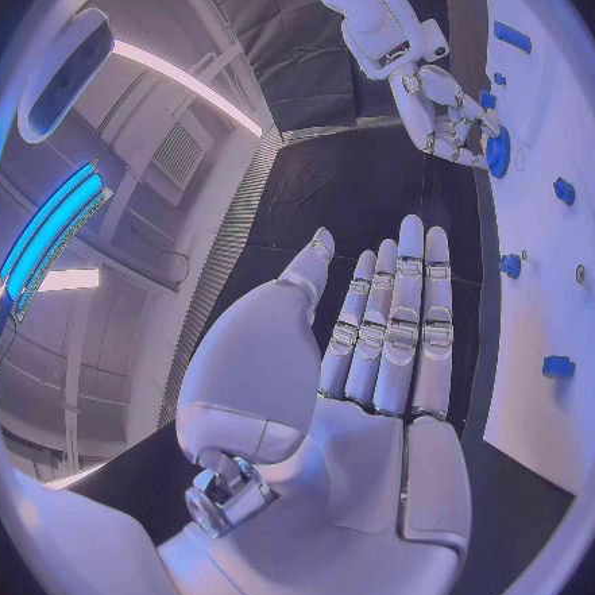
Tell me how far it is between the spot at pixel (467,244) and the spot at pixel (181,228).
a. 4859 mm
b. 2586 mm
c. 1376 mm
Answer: b.
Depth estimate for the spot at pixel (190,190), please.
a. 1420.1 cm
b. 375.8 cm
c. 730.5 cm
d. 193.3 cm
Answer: d.
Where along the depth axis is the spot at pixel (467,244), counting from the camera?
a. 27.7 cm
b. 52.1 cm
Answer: b.
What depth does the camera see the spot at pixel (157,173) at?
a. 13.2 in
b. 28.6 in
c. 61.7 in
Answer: c.
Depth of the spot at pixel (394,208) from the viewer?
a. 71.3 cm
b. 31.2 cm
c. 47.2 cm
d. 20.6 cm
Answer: a.
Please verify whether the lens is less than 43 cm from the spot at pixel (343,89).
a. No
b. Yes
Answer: a.
